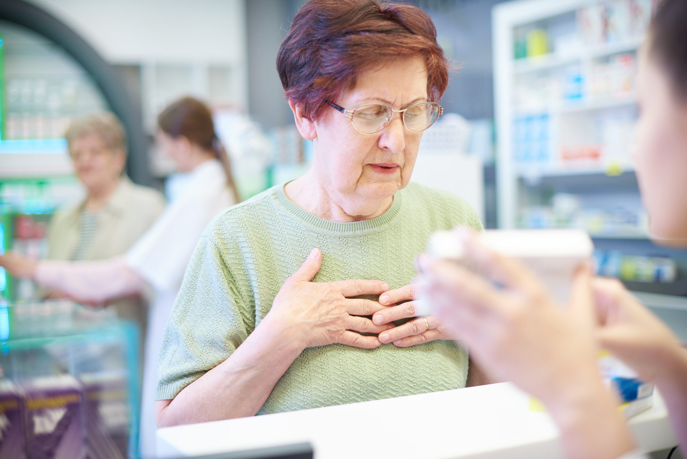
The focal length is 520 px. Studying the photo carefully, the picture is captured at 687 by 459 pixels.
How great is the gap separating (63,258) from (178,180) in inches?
86.0

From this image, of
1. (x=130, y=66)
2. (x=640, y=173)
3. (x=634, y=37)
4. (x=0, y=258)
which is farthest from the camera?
(x=130, y=66)

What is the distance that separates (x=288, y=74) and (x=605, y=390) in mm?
957

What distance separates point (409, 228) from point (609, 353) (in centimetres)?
62

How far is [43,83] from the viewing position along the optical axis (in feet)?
17.7

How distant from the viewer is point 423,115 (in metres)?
1.21

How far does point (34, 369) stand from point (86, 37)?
209 inches

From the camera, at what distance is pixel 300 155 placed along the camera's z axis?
406cm

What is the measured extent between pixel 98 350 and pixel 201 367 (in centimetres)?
31

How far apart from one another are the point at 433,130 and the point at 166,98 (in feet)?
16.2

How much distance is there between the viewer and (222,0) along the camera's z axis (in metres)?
6.82

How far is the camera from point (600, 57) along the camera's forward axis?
14.4 feet

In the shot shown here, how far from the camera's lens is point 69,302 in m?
1.70

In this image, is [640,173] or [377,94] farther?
[377,94]

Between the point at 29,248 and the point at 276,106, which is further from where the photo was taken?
the point at 276,106

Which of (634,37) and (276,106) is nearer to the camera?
(634,37)

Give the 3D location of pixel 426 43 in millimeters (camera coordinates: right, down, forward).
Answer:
(183, -412, 1160)

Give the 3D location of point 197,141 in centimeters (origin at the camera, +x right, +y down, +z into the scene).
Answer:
(-67, -40, 241)

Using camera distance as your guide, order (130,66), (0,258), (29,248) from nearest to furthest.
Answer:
(0,258) → (29,248) → (130,66)

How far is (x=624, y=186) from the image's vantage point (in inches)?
175

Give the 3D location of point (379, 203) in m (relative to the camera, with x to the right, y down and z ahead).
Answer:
(0.09, -0.06, 1.27)

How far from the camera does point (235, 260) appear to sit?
3.96ft

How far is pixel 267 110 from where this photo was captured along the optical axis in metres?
7.33
